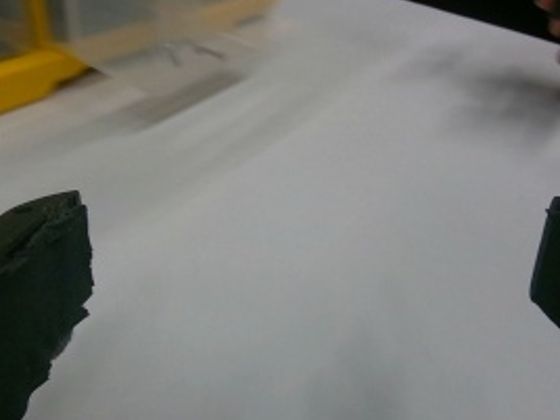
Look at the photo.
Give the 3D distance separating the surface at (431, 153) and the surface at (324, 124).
~7.4 cm

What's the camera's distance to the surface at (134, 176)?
~23.9 cm

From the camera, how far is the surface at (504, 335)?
~20.2 cm

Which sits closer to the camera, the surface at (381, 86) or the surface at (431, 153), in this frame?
The surface at (431, 153)

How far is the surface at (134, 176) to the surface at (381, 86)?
~22.6 cm

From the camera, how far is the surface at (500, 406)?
~17.6 cm

